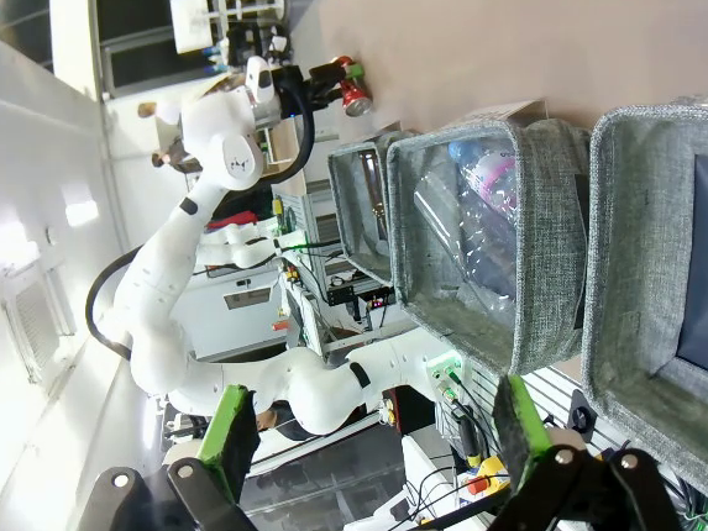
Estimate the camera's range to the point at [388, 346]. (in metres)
Approx. 0.961 m.

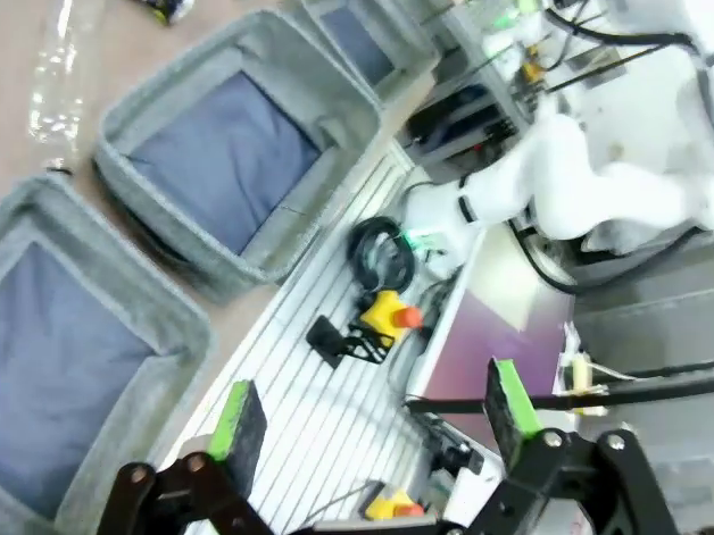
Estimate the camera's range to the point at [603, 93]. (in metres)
Approx. 2.583 m.

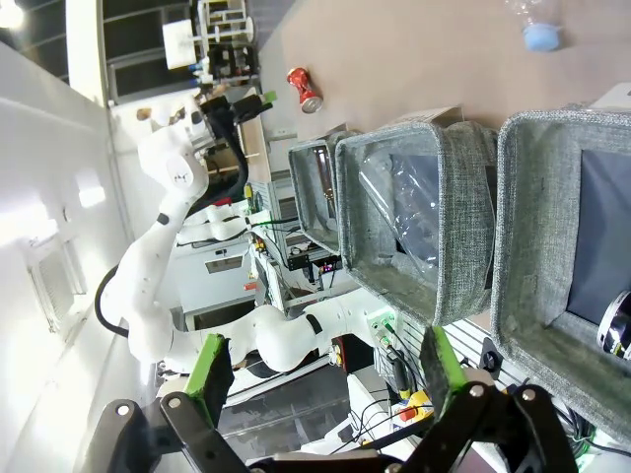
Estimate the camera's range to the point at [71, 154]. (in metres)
Approx. 3.285 m.

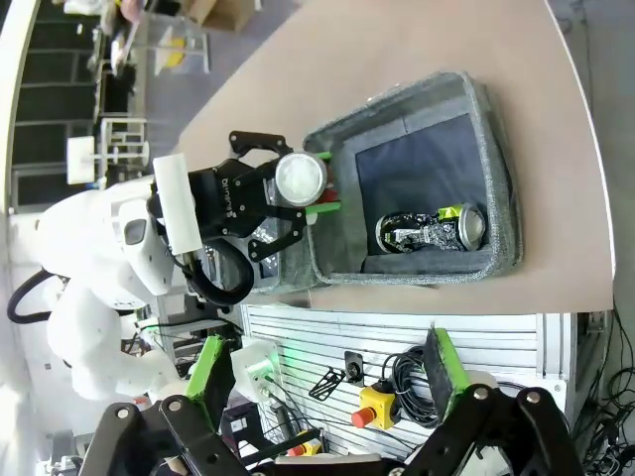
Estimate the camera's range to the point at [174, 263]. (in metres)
Approx. 0.337 m.

